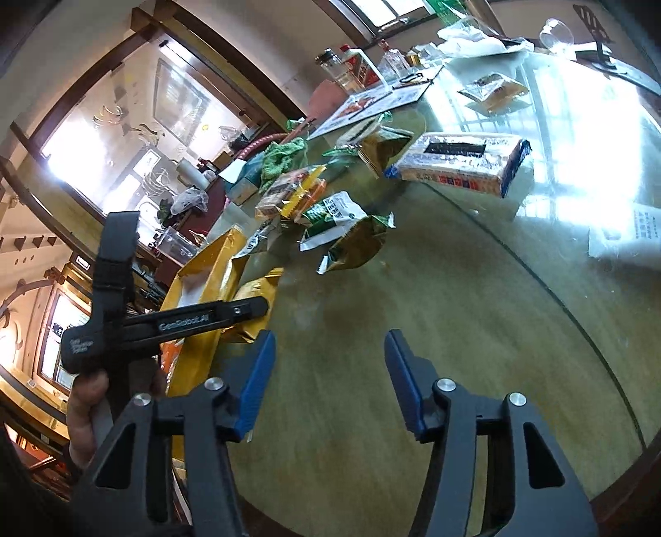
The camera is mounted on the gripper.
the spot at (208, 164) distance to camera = 55.6 in
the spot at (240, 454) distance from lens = 7.6 in
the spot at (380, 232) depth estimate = 6.5 in
